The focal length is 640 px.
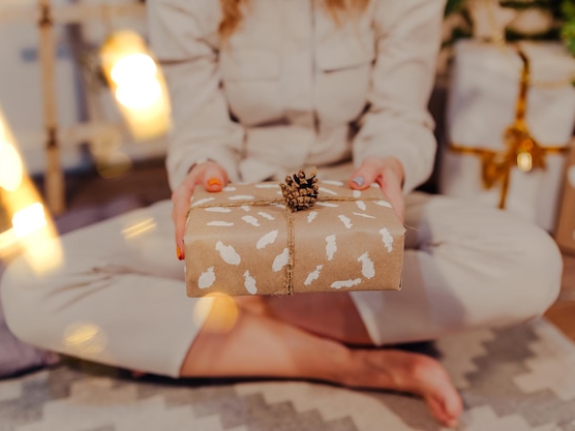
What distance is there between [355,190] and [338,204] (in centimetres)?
5

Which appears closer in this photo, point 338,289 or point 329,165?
point 338,289

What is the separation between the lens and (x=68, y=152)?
6.26 ft

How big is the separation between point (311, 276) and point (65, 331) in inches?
19.6

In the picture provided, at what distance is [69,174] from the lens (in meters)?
1.93

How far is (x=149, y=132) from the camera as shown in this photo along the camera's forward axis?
6.38 feet

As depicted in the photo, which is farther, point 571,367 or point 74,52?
point 74,52

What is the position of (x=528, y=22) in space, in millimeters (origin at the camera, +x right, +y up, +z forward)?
(634, 508, 1684)

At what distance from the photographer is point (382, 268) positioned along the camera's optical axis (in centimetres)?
71

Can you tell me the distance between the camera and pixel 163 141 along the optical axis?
1.98m

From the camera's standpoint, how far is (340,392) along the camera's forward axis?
104 centimetres

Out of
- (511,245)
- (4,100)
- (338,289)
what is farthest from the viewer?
(4,100)

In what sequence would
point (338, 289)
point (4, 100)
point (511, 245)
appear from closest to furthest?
point (338, 289), point (511, 245), point (4, 100)

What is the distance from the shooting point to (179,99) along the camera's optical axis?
1.13 m

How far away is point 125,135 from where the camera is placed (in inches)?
72.2

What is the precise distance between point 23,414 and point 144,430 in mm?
201

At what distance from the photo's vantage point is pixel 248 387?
107 cm

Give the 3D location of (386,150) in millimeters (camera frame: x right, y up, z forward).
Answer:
(155, 102, 1008)

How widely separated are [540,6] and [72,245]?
1.13 metres

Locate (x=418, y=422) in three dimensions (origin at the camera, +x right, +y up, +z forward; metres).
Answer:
(0.20, -0.32, 0.98)

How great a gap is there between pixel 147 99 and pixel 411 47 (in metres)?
1.02

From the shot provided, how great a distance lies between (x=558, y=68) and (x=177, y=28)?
0.81m

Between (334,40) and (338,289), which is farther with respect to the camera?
(334,40)
